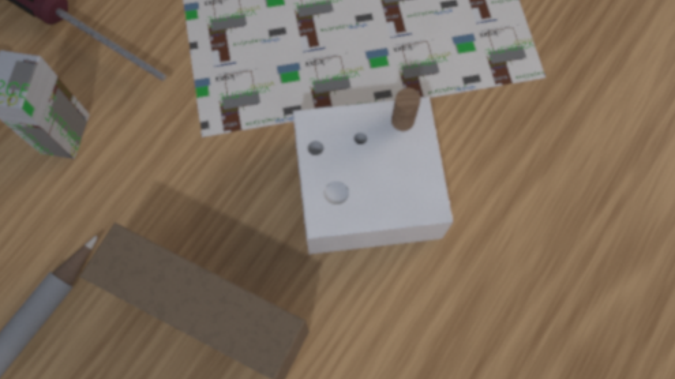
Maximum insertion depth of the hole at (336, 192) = 0.004 m
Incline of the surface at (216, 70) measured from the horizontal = 0 degrees
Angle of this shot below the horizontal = 70 degrees
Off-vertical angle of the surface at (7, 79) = 90 degrees
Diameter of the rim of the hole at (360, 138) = 0.007 m
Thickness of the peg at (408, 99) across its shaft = 0.013 m
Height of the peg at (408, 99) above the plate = 0.024 m
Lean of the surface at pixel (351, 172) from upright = 90 degrees
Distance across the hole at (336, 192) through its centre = 0.013 m
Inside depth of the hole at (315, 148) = 0.011 m
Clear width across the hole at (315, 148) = 0.009 m
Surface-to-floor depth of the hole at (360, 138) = 0.012 m
